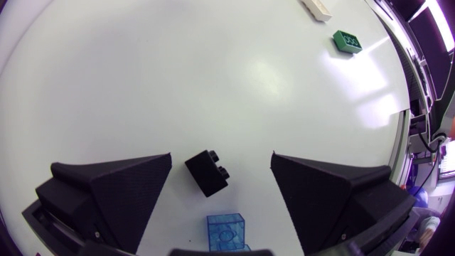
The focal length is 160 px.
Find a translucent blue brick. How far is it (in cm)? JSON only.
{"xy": [227, 231], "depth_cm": 11.0}
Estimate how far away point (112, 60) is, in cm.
15.2
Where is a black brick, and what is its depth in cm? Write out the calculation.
Pixel: (207, 173)
Edge pixels: (194, 180), (218, 166)
Apparent span = sqrt((218 - 194)^2 + (180 - 166)^2) = 28 px
Real span ≈ 2.0 cm
Depth = focal length * real span / apparent span = 160 * 2.0 / 28 = 11.4 cm
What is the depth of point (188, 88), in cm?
15.6
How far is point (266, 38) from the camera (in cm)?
18.3
